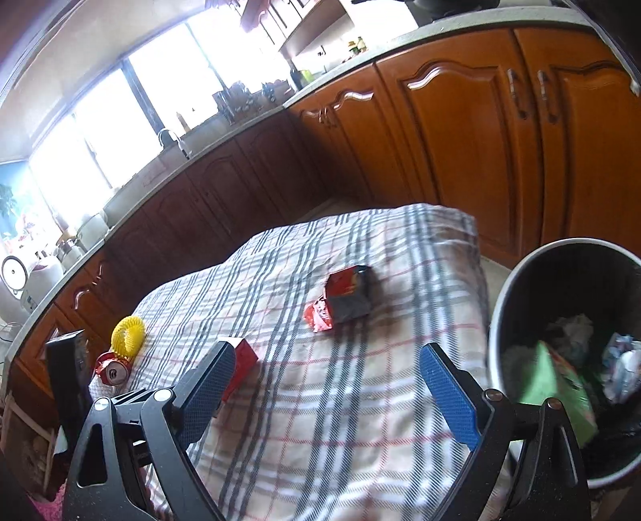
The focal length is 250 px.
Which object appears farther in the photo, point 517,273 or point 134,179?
point 134,179

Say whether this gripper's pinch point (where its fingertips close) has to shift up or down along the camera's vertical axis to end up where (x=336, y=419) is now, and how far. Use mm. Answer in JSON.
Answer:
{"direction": "down", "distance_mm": 73}

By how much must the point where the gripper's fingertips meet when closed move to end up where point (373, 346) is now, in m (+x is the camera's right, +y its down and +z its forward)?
(0.040, 0.023, 0.071)

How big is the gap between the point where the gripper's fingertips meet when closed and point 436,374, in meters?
0.060

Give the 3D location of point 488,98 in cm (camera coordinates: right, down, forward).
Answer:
(37.5, -40.5, 36.2)

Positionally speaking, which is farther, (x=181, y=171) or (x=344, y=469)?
(x=181, y=171)

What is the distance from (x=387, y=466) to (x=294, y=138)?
1.615 metres

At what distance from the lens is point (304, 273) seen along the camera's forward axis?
32.4 cm

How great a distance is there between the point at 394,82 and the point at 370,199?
2.272ft

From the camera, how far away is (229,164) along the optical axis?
1.304m

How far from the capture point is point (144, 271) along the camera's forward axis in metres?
1.320

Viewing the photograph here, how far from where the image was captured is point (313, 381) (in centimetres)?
20.1

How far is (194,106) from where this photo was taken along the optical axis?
1480 millimetres

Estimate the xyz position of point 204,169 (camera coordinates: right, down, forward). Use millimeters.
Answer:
(-724, -632, 1251)

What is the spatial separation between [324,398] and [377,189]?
1071 millimetres

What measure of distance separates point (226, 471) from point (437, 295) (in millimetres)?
245

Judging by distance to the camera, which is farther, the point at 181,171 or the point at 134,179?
the point at 134,179

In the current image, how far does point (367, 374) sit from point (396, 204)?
0.985 m

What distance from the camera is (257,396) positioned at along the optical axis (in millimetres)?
211

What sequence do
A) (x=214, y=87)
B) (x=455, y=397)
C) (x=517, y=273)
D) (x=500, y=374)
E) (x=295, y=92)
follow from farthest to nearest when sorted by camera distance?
(x=214, y=87)
(x=295, y=92)
(x=517, y=273)
(x=500, y=374)
(x=455, y=397)

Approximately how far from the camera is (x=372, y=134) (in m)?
0.840

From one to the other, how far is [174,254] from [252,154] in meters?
0.799

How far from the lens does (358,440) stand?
0.481ft

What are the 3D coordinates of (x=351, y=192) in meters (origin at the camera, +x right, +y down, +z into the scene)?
(0.151, -0.465, 1.341)

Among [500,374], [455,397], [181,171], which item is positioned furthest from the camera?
[181,171]

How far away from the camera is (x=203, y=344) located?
1.018 feet

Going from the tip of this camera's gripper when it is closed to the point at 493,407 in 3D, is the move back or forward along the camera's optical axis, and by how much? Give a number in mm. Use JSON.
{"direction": "back", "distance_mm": 68}
